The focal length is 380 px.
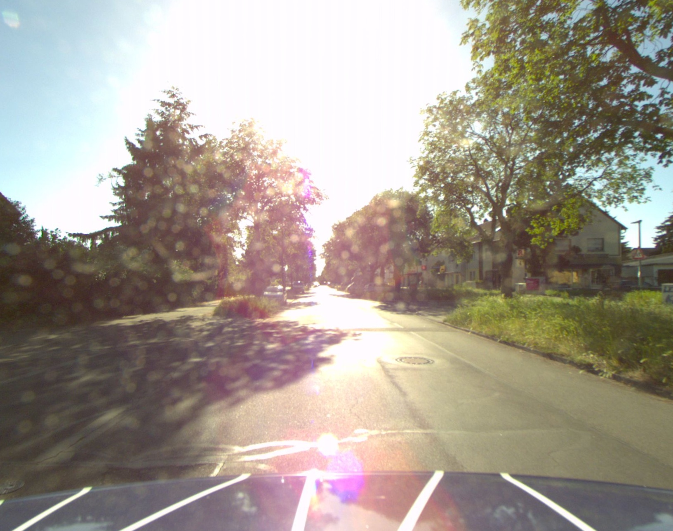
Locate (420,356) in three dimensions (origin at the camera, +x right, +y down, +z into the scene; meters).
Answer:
(1.85, 2.08, 8.56)

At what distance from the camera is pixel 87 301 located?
14.5 m

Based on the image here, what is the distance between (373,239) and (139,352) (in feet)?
81.9

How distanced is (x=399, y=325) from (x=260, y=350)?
7.08m

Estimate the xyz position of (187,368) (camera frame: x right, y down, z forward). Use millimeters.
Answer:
(-2969, 2039, 7127)

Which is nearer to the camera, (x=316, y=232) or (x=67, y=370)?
(x=67, y=370)

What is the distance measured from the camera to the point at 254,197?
801 inches

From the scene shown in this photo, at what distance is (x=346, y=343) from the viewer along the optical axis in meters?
10.4

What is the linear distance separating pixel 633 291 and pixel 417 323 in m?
13.4

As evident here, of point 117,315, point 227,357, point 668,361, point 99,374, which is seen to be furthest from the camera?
point 117,315

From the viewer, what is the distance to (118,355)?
8875mm

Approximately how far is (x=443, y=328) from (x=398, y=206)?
23280 mm

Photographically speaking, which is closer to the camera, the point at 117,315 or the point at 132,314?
the point at 117,315

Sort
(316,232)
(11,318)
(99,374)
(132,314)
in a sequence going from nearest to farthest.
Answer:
1. (99,374)
2. (11,318)
3. (132,314)
4. (316,232)

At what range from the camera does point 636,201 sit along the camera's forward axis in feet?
48.5

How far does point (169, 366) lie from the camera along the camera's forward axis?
293 inches

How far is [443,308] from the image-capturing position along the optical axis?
2335cm

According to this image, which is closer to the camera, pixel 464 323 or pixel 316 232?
pixel 464 323

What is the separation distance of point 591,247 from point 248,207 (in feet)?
122

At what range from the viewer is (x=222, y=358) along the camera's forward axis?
27.1 ft

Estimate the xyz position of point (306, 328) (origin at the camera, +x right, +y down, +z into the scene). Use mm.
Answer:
(-1166, 2291, 13502)

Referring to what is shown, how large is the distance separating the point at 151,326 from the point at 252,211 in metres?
10.0

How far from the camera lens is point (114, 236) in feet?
81.3
